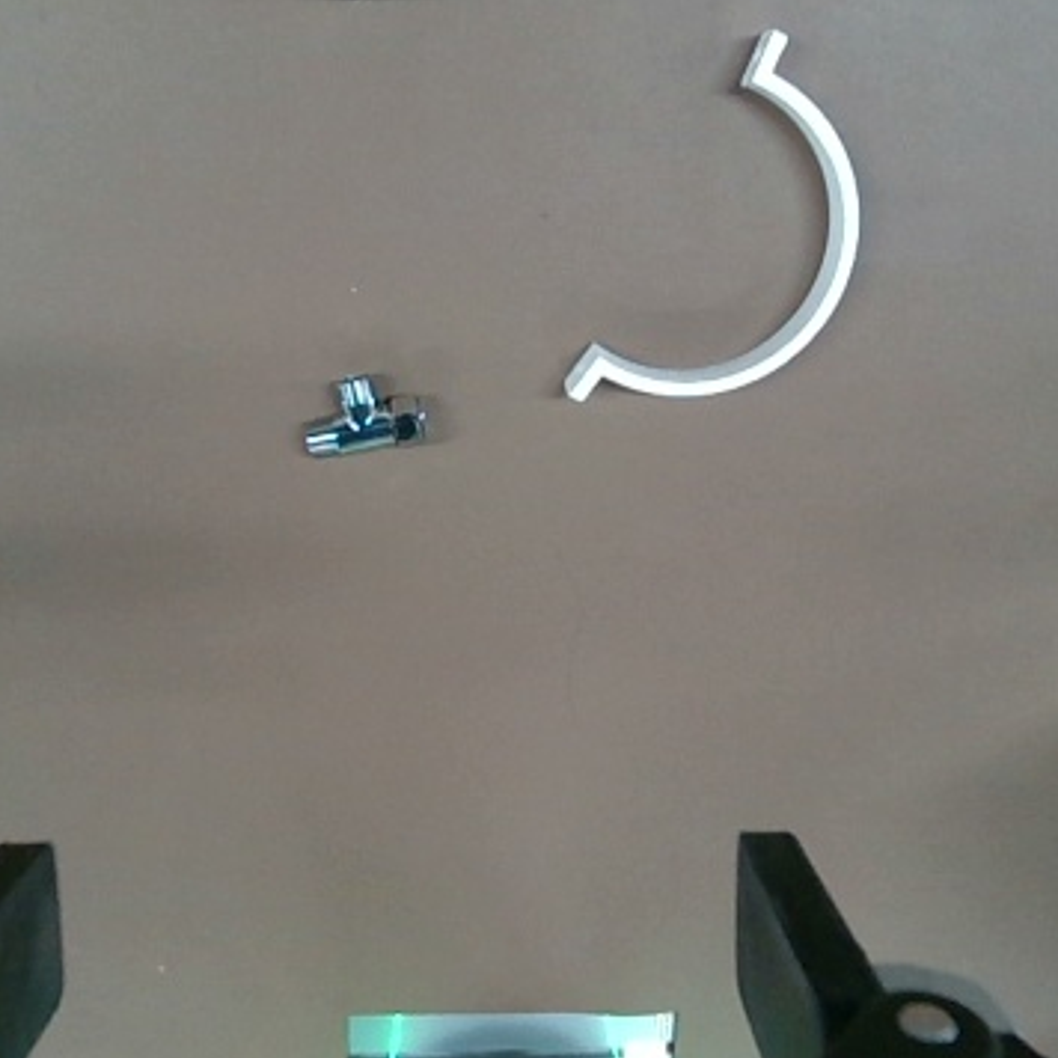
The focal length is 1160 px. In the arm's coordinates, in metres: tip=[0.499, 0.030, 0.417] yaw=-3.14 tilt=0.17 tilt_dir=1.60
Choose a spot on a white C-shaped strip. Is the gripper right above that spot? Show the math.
White C-shaped strip: pixel (601, 364)
Going straight down, the gripper lands at: (450, 337)
Gap right in the image: about 0.073 m
Gap up in the image: about -0.013 m
Image right, in the arm's axes = (cos(yaw), sin(yaw)) = (cos(-3.14), sin(-3.14)) = (-1.000, -0.002)
Image up, in the arm's axes = (-sin(yaw), cos(yaw)) = (0.002, -1.000)
Move = gap right * image right + gap up * image up = 0.073 * (-1.000, -0.002) + (-0.013) * (0.002, -1.000) = (-0.073, 0.013) m
New position = tip + move = (0.499, 0.030) + (-0.073, 0.013) = (0.426, 0.043) m
Length of the move = sqrt((-0.073)^2 + 0.013^2) = 0.074 m
Lined up (within 0.02 m)? 0.074 >= 0.02, so no
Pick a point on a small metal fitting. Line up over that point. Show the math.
Small metal fitting: pixel (370, 423)
Going straight down, the gripper lands at: (450, 337)
Gap right in the image: about -0.040 m
Gap up in the image: about -0.040 m
Image right, in the arm's axes = (cos(yaw), sin(yaw)) = (cos(-3.14), sin(-3.14)) = (-1.000, -0.002)
Image up, in the arm's axes = (-sin(yaw), cos(yaw)) = (0.002, -1.000)
Move = gap right * image right + gap up * image up = -0.040 * (-1.000, -0.002) + (-0.040) * (0.002, -1.000) = (0.040, 0.040) m
New position = tip + move = (0.499, 0.030) + (0.040, 0.040) = (0.539, 0.070) m
Length of the move = sqrt(0.040^2 + 0.040^2) = 0.057 m
Already lined up (within 0.02 m)? 0.057 >= 0.02, so no
